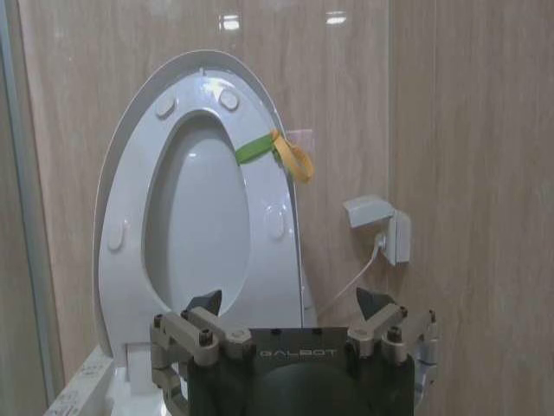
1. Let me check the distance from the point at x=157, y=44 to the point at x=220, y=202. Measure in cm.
50.0 cm
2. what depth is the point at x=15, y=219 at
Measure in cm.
85.9 cm
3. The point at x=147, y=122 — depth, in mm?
572 mm
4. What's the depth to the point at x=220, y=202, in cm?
58.9 cm
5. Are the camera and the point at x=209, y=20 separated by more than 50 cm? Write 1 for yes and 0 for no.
1
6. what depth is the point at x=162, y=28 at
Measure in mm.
835 mm
